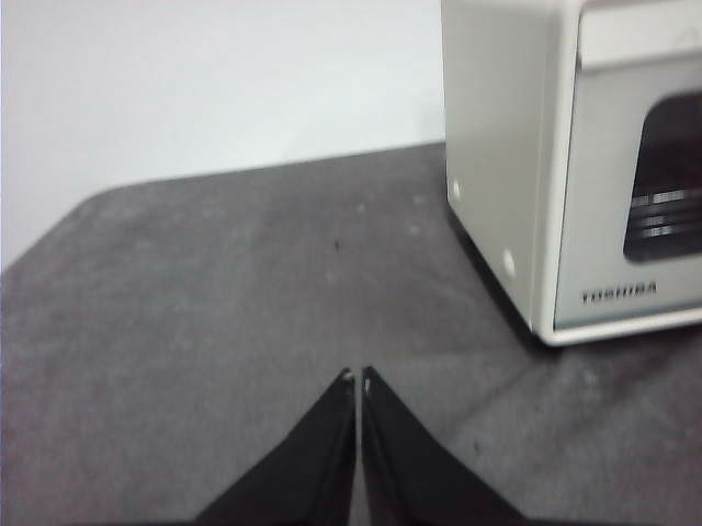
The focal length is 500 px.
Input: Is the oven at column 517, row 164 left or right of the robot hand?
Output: right
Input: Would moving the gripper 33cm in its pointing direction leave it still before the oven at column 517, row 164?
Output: no
